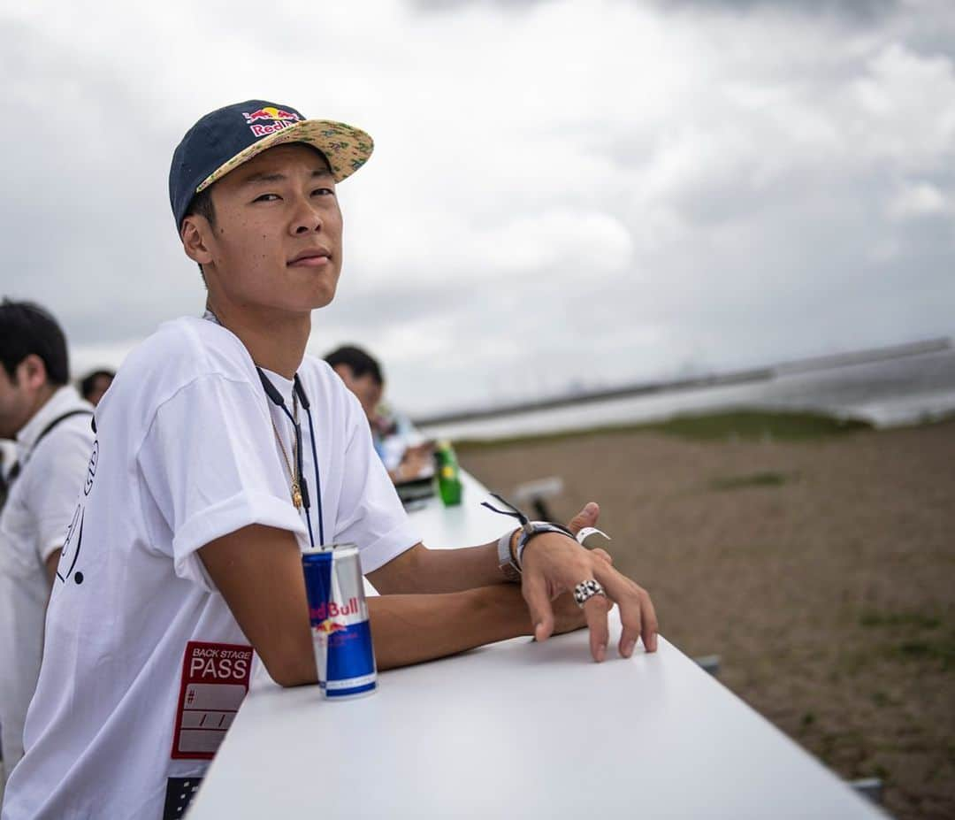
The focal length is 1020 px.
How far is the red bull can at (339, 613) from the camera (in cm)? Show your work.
Opposite edges: (328, 547), (350, 696)
True span ≈ 19.5 cm
Span in pixels = √((350 - 328)² + (696 - 547)²) = 151 px
Depth = focal length × true span / span in pixels = 1020 × 19.5 / 151 = 131.7 cm
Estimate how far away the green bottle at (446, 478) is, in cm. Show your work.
Opposite edges: (443, 441), (453, 507)
True span ≈ 26.7 cm
Span in pixels = √((453 - 443)² + (507 - 441)²) = 67 px
Depth = focal length × true span / span in pixels = 1020 × 26.7 / 67 = 406.5 cm
